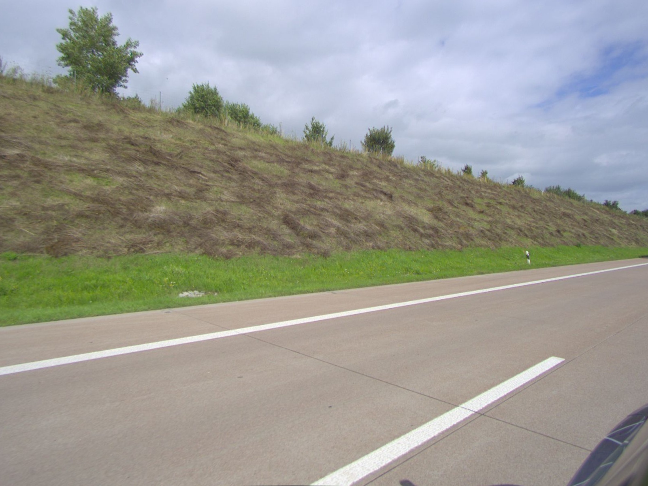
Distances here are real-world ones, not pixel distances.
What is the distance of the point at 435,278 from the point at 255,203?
9322 mm

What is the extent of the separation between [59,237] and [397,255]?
1536cm

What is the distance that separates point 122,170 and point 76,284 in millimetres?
8331

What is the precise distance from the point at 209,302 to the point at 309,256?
8.94 metres

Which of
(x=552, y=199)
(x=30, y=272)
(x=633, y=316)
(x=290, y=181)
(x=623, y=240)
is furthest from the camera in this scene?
(x=552, y=199)

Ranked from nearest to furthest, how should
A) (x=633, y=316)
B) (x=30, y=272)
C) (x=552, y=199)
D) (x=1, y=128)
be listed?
(x=633, y=316) < (x=30, y=272) < (x=1, y=128) < (x=552, y=199)

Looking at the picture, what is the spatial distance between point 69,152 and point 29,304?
9948 millimetres

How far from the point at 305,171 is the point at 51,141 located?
15.4 m

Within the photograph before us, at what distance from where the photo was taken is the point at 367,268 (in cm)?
1805

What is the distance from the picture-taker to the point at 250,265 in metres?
15.3

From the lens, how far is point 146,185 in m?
16.8

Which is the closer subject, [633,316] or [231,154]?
[633,316]

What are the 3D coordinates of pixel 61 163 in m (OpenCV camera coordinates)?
(-10.63, -3.11, 15.48)

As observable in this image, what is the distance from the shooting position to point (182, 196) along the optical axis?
1746 cm

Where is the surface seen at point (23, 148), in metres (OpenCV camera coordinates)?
(-11.86, -3.59, 15.01)

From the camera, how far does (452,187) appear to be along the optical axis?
4369 centimetres

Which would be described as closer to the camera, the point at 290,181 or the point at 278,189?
the point at 278,189

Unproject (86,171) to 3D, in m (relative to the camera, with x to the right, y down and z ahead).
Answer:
(-9.66, -2.81, 15.69)

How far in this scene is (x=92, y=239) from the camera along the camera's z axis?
41.4ft

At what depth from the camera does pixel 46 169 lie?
48.1 ft

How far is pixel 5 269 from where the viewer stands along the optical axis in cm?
999

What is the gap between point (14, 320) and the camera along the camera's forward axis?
6.73 metres

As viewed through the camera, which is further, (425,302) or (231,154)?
(231,154)
